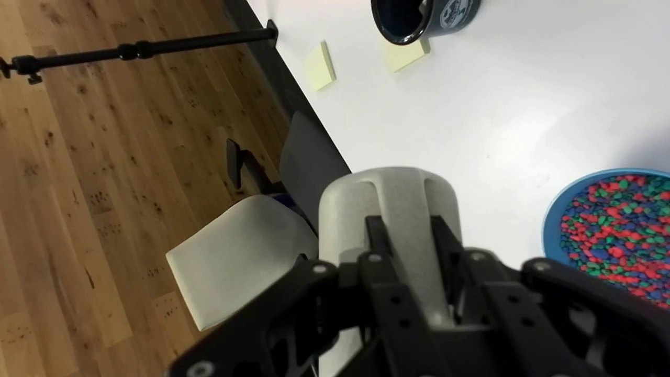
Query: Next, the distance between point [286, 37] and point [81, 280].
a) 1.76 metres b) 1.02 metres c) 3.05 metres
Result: a) 1.76 metres
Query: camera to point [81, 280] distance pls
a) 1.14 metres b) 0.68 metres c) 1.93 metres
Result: c) 1.93 metres
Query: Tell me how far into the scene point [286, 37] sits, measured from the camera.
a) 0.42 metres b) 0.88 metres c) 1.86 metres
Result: b) 0.88 metres
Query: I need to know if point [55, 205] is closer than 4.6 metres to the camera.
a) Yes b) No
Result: a) Yes
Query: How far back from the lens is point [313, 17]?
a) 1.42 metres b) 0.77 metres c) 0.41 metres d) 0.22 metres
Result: b) 0.77 metres
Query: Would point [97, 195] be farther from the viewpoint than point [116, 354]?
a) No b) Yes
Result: b) Yes
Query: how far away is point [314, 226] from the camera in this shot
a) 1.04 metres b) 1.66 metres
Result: b) 1.66 metres
